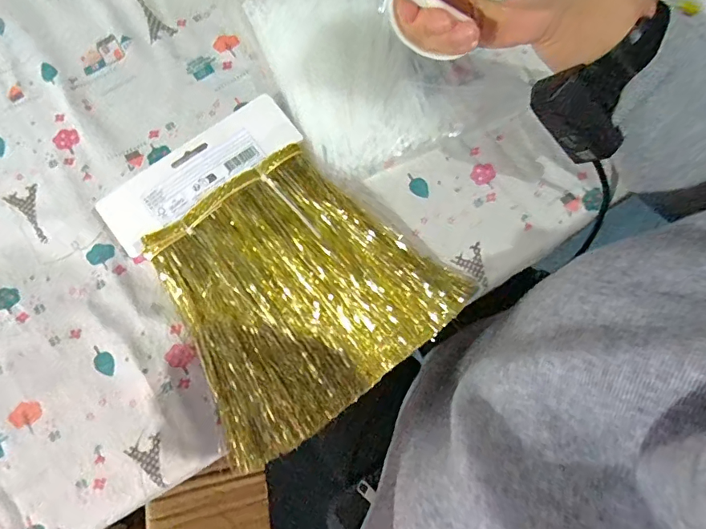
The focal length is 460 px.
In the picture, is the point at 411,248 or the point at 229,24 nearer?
the point at 411,248

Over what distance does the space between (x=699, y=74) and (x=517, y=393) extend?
244 mm

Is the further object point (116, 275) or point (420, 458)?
point (116, 275)

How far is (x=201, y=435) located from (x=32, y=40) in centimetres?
37.7

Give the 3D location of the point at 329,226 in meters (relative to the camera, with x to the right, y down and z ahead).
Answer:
(-0.018, -0.029, 0.349)

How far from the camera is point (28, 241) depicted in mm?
368

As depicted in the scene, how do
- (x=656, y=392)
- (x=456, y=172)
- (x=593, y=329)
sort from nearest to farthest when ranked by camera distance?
(x=656, y=392), (x=593, y=329), (x=456, y=172)

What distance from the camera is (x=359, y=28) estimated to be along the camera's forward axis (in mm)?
393

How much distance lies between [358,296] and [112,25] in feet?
1.104

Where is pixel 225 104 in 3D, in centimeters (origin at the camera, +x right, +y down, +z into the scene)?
(-11.0, -13.9, 40.1)

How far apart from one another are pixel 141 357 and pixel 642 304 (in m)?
0.327

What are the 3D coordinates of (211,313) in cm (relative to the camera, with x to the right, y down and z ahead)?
(-10.4, 3.6, 33.9)

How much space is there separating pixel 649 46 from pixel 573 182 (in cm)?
11.0

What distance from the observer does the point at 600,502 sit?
204mm

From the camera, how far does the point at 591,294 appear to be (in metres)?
0.257

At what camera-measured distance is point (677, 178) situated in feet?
1.089

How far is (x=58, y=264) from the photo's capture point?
1.191ft

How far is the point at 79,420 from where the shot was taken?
0.336 meters

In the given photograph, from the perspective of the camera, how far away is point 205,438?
1.094ft

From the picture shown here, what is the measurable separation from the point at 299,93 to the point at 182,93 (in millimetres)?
105

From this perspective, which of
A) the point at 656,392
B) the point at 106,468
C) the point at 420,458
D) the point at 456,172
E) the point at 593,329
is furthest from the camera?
the point at 456,172

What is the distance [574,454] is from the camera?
223 millimetres

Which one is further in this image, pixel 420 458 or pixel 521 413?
pixel 420 458
